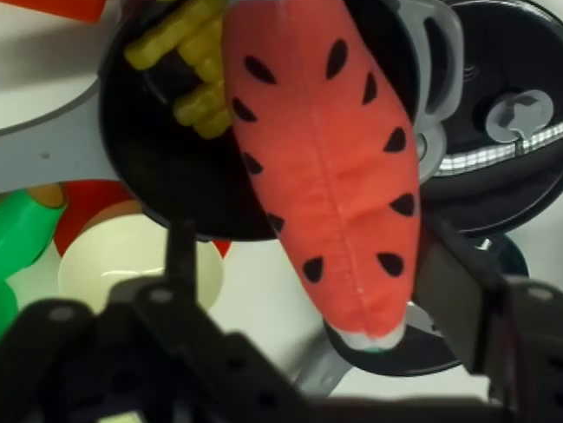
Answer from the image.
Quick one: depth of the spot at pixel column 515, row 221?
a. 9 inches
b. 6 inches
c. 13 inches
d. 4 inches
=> c. 13 inches
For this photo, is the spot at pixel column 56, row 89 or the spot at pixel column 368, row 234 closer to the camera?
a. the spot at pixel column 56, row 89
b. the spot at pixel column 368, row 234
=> b. the spot at pixel column 368, row 234
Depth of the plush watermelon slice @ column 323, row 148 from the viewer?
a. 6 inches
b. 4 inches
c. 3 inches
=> a. 6 inches
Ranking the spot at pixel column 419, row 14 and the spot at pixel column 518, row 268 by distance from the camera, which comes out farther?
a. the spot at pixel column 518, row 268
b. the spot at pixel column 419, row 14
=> a. the spot at pixel column 518, row 268
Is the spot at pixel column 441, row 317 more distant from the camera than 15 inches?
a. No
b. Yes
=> a. No
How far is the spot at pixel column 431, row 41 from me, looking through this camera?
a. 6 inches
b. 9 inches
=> b. 9 inches
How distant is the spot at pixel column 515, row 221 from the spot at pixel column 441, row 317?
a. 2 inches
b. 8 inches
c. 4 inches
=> b. 8 inches
